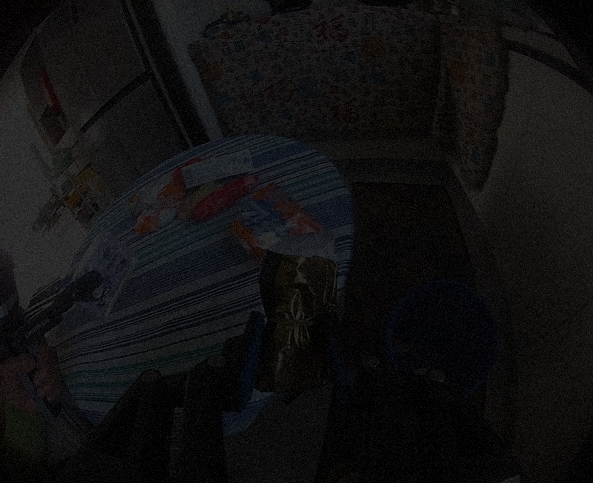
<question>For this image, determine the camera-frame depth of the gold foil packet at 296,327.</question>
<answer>The depth is 3.9 in.</answer>
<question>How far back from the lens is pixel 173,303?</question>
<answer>I'd estimate 9.7 in.</answer>
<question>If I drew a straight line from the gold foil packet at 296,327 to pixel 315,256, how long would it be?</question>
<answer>Straight line: 1.3 in.</answer>
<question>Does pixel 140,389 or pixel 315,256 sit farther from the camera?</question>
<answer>Probably pixel 315,256.</answer>
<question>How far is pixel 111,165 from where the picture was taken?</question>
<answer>Its depth is about 38.7 in.</answer>
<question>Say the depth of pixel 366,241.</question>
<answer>Roughly 29.8 in.</answer>
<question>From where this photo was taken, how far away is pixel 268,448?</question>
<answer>I'd estimate 17.6 in.</answer>
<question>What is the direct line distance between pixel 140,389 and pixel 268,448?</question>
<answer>Just about 23.9 in.</answer>
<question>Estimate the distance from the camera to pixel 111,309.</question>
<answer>Maybe 10.2 in.</answer>
